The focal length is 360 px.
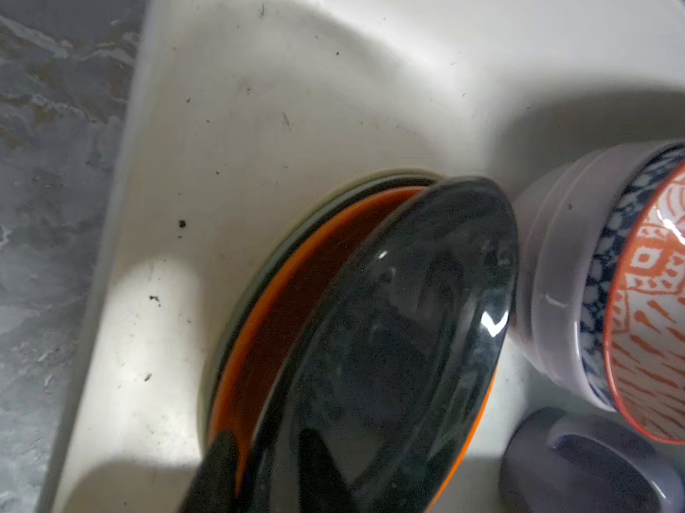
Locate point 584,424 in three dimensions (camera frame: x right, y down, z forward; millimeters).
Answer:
(127, 85, 227)

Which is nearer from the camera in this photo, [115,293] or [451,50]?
[115,293]

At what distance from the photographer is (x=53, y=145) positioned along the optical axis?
10.2cm

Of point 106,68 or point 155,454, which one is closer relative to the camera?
point 106,68

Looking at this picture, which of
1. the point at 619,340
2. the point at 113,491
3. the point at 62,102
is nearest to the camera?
the point at 62,102

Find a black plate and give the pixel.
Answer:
(405, 333)

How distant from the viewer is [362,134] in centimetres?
16.6

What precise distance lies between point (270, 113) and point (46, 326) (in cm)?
11.3

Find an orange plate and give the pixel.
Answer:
[294, 288]

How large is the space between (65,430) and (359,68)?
7.18 inches

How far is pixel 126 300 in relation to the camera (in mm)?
122

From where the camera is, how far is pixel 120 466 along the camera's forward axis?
131 millimetres

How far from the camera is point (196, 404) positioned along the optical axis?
0.144 metres

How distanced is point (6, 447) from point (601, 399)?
23.0cm

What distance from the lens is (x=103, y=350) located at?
12.0 cm

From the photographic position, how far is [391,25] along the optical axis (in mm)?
160

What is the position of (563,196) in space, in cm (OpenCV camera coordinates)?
(9.1, -2.4, 17.4)

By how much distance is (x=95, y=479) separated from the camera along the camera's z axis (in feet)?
0.415

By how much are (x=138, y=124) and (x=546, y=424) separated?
0.290 metres

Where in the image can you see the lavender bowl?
[554, 278]
